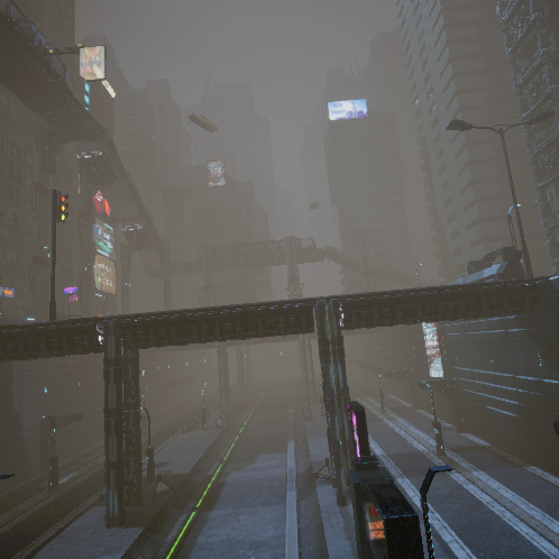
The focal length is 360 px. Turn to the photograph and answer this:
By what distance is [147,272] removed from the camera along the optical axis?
71.4 metres

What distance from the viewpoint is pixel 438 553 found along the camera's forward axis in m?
15.1

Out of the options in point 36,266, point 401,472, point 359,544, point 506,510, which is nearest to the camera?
point 359,544

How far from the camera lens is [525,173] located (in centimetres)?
5511

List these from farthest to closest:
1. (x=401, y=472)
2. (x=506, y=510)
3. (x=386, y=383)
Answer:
(x=386, y=383) > (x=401, y=472) > (x=506, y=510)

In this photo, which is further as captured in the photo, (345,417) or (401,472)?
(401,472)

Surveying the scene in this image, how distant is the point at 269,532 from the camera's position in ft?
67.0

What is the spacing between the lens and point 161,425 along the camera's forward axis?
49.7 m

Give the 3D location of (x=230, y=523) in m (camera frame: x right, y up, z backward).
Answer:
(-3.01, -15.17, -21.96)

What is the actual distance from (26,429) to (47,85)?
111 feet

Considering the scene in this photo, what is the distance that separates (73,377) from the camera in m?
39.5

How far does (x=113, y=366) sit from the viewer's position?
22205 mm

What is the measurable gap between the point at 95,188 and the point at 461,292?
52.0 metres

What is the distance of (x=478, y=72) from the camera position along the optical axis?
190 feet

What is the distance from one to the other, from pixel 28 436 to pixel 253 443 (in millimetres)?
21324

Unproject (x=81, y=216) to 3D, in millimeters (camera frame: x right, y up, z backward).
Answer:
(-28616, 9057, -52770)

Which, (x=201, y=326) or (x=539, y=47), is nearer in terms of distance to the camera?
(x=201, y=326)

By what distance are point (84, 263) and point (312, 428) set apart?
38599 mm

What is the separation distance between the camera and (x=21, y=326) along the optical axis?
22.6 meters

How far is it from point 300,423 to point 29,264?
42.9 meters

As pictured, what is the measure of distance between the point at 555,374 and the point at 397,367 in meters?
32.0

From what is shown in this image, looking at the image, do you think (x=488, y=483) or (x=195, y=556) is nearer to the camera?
(x=195, y=556)

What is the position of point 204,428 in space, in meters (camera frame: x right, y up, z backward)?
(-9.24, -18.57, -44.38)
